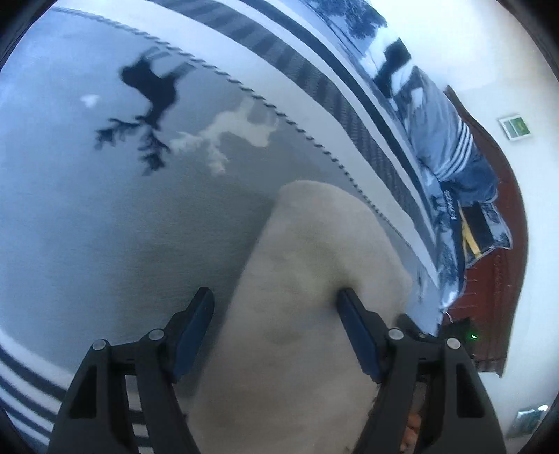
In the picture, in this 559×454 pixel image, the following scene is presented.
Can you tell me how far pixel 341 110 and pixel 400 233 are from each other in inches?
9.63

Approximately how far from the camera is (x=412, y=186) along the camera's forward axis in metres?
0.512

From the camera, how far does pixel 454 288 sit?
25.33 inches

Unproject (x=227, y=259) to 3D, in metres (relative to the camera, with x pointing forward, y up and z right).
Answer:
(0.129, -0.016, -0.032)

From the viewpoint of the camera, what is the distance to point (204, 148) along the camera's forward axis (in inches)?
5.03

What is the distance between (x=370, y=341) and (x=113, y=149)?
0.162 metres

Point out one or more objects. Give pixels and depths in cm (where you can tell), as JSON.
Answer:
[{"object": "beige garment", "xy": [304, 297]}, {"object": "grey bedspread", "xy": [104, 244], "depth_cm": 8.2}]

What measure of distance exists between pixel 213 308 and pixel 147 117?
0.126m

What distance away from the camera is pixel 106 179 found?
85 millimetres

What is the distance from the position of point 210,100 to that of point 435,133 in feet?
2.513

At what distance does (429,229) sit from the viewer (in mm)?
627

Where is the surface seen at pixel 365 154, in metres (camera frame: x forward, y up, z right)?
(0.310, 0.128, 0.138)

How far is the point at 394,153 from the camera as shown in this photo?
45.1cm

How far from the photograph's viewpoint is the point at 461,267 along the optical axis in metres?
0.673

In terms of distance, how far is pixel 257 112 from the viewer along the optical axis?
16.3 cm

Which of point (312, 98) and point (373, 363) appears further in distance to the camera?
point (312, 98)

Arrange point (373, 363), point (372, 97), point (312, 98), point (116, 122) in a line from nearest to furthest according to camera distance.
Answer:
1. point (373, 363)
2. point (116, 122)
3. point (312, 98)
4. point (372, 97)

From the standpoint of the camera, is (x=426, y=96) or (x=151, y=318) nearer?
(x=151, y=318)
